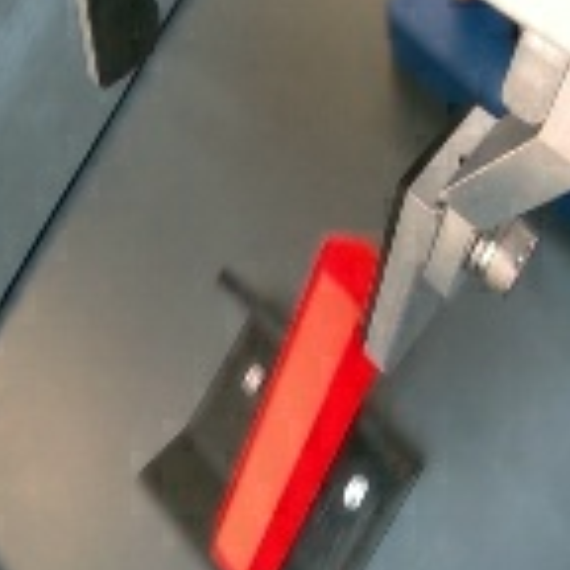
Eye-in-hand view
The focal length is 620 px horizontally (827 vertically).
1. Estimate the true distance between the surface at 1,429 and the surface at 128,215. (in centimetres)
14.6
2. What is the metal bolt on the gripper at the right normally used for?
It is normally used to fasten parts together securely.
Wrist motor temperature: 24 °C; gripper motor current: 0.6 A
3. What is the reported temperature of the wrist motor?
24 °C
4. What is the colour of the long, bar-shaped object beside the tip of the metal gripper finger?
Bright red
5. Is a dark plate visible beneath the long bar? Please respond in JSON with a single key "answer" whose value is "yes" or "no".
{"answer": "yes"}
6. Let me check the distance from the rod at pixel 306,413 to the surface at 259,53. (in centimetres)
21.0
